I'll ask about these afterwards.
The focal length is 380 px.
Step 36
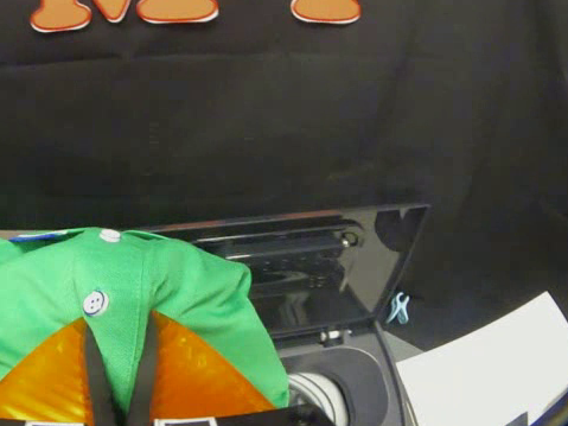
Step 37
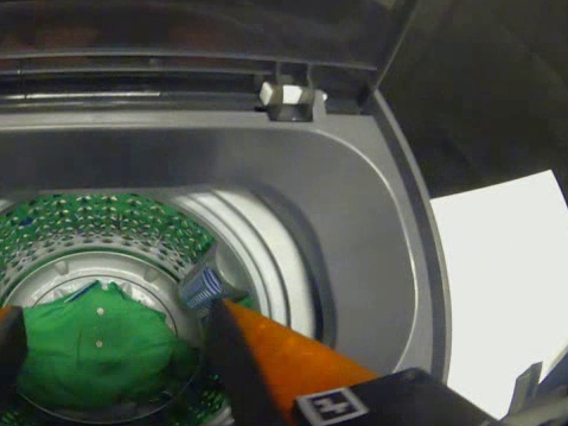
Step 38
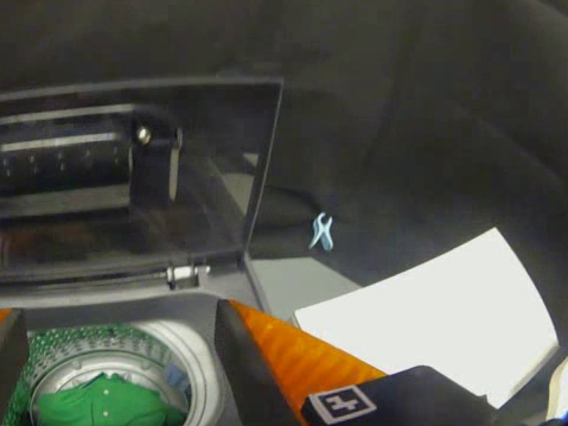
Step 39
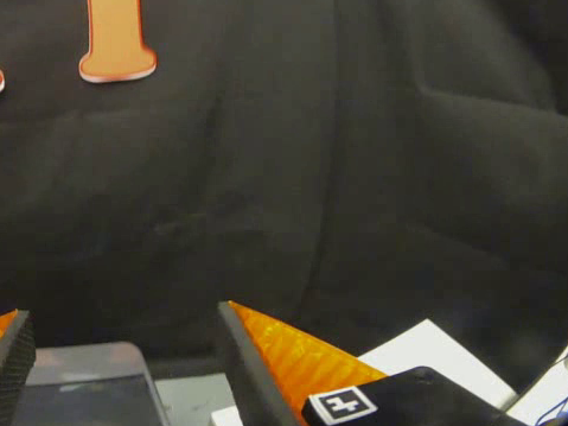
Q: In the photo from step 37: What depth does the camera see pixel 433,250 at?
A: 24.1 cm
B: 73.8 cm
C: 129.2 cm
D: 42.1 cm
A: A
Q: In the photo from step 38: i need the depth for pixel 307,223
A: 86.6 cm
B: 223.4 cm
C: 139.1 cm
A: C
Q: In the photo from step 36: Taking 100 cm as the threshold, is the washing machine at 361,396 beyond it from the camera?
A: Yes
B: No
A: B
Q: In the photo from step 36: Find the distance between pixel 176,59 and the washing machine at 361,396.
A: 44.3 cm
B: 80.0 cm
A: B
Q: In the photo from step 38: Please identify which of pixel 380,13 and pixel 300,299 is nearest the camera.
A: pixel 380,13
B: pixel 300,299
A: A
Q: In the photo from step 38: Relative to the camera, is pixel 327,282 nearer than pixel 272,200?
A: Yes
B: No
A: B
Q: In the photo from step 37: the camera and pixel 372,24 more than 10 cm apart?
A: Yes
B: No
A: A
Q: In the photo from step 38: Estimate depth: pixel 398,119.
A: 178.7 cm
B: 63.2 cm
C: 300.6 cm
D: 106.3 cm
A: D
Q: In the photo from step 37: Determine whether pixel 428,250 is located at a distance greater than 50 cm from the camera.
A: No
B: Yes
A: A
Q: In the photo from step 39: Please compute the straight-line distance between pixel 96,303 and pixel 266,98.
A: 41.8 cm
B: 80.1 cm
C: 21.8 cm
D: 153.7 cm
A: B
